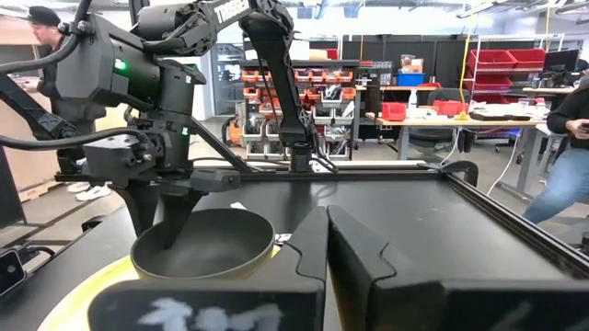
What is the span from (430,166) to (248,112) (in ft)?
6.283

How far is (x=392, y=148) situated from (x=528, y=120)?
143.3cm

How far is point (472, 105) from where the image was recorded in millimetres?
2697

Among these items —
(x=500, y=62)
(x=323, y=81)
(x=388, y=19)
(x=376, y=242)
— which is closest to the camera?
(x=376, y=242)

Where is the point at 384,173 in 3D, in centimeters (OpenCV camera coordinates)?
(23.2, 1.7, 78.0)

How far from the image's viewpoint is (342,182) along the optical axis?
0.747m

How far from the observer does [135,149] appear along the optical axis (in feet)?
0.916

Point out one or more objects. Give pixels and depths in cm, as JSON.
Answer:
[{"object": "cup", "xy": [204, 241], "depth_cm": 38.2}, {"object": "tray", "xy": [77, 291], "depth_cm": 31.7}]

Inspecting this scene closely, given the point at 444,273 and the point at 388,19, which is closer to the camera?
the point at 444,273

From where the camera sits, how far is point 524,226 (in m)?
0.491

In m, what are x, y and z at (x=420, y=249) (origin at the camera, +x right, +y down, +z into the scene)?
(0.191, 0.127, 0.455)

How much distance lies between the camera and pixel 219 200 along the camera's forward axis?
64.5 cm

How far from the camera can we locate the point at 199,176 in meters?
0.311

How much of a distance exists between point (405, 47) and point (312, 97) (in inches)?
94.60

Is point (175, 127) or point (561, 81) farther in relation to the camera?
point (561, 81)

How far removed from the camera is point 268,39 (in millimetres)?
552

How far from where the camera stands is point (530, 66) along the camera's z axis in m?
3.375

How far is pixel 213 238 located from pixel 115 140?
0.168 metres
